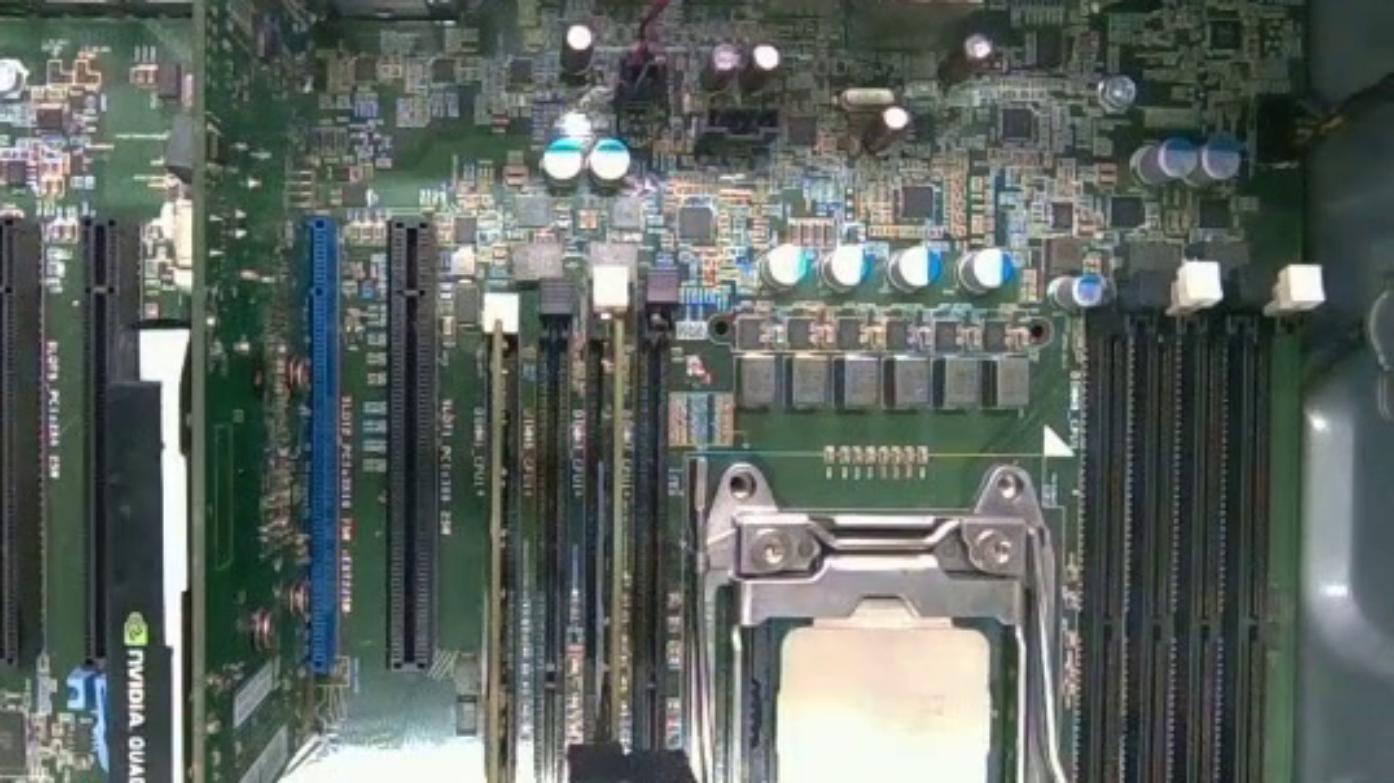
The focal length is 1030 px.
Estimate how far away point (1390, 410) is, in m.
0.199
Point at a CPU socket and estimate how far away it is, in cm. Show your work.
Position in the image: (879, 709)
Edges: (700, 682), (1055, 686)
Apparent span = sqrt((1055 - 700)**2 + (686 - 682)**2) = 355 px
Actual span ~ 7.3 cm
Distance from the camera = focal length * actual span / apparent span = 1030 * 7.3 / 355 = 21.2 cm
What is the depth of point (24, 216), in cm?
21.0
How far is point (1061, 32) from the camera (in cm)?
21.2
